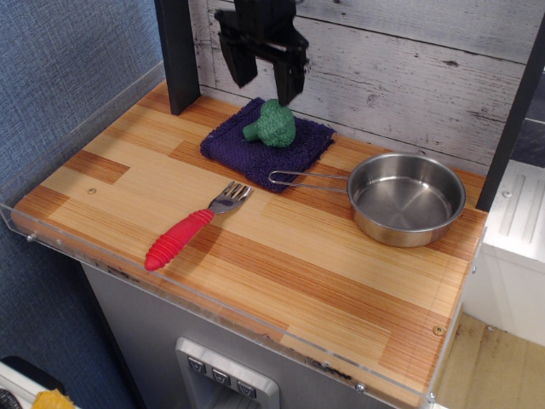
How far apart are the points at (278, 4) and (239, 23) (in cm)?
3.7
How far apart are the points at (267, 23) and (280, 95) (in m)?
0.064
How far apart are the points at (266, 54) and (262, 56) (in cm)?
0.8
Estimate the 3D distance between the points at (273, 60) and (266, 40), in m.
0.024
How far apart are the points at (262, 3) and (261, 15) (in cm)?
0.9
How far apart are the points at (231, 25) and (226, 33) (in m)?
0.019
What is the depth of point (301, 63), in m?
0.432
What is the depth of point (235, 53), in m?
0.474
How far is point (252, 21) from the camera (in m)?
0.425
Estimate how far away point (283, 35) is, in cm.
43.0
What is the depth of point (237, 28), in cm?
44.6
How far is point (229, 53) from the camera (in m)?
0.471
